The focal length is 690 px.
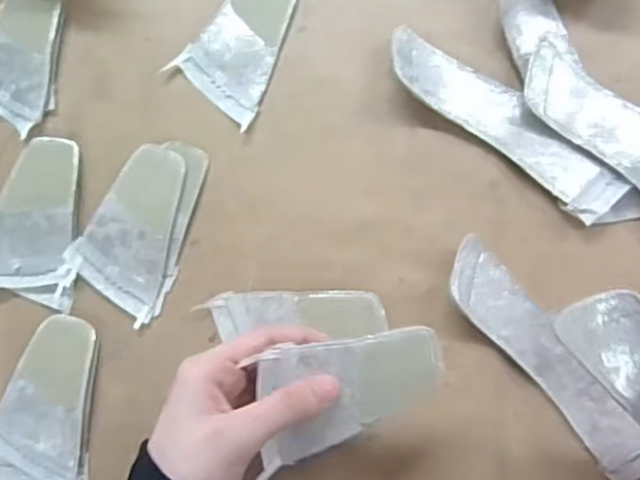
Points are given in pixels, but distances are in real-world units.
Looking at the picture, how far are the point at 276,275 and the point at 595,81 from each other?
0.216 meters

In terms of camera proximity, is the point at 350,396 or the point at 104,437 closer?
the point at 350,396

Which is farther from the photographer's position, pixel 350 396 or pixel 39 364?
pixel 39 364

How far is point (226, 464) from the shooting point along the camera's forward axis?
1.005 ft

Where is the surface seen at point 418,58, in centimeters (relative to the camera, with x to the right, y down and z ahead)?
(5.8, -10.7, 40.9)

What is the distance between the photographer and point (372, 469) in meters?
0.386

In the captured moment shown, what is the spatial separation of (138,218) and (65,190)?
0.169ft

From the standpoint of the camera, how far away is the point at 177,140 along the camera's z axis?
422 mm

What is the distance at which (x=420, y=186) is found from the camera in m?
0.407

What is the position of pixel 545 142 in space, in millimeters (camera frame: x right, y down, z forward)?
(131, -56, 401)

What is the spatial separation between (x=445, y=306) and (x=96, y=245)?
209 millimetres

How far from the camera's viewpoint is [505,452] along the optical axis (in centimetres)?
38.5

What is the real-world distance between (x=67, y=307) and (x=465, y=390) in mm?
240

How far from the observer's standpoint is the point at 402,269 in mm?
401

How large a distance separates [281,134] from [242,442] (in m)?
0.190

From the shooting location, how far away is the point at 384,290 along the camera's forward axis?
40.0 centimetres

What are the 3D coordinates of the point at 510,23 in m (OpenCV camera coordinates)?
(0.112, -0.127, 0.406)

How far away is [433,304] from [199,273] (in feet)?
0.456

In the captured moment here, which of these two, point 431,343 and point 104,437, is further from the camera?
point 104,437

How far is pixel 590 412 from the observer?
0.380 metres

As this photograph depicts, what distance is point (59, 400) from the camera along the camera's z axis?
398 millimetres
